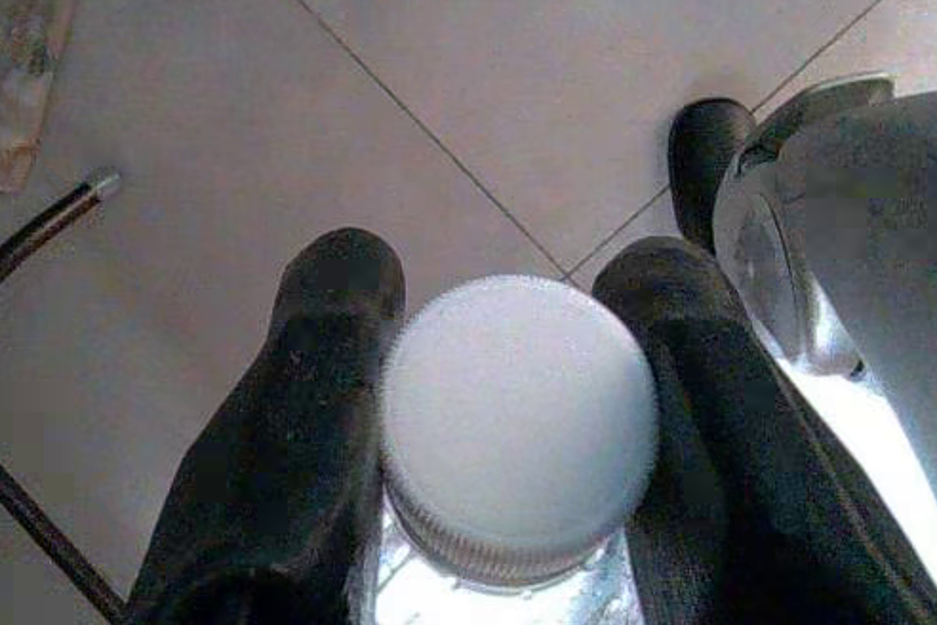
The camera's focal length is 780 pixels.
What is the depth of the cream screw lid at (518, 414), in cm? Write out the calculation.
Real size ~ 2.8 cm
Edge pixels: (509, 277), (530, 582)
Apparent size = sqrt((530 - 509)**2 + (582 - 277)**2) = 306 px
Depth = focal length * real size / apparent size = 780 * 2.8 / 306 = 7.1 cm
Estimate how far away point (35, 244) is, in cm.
66.9
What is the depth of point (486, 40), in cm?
60.0
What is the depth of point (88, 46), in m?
0.662
